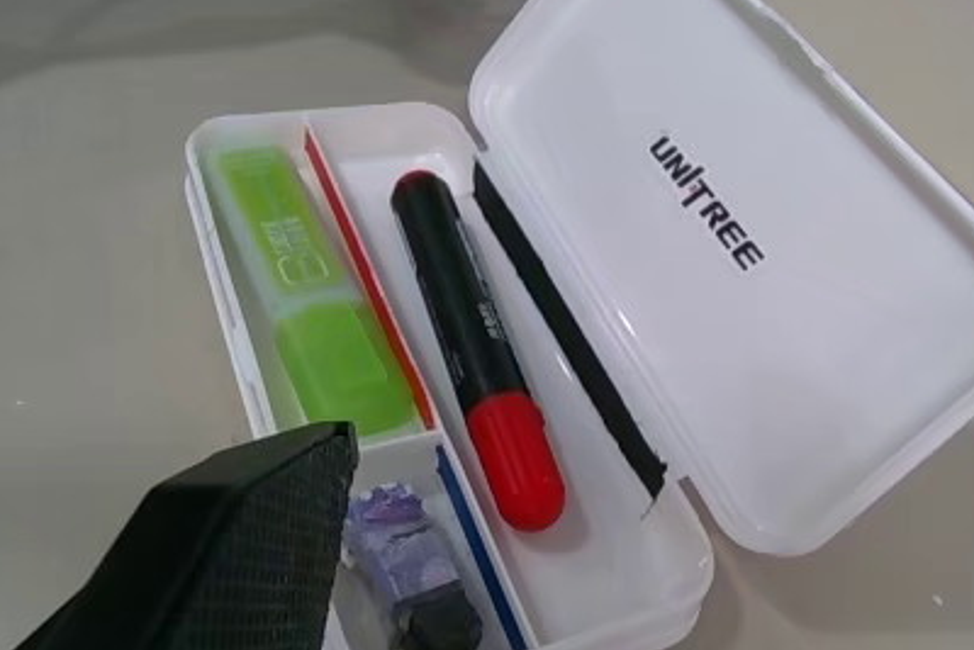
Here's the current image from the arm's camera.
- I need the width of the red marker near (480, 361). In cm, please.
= 1.8
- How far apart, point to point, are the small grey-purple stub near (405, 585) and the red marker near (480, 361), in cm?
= 7.0
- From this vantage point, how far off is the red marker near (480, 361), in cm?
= 26.1
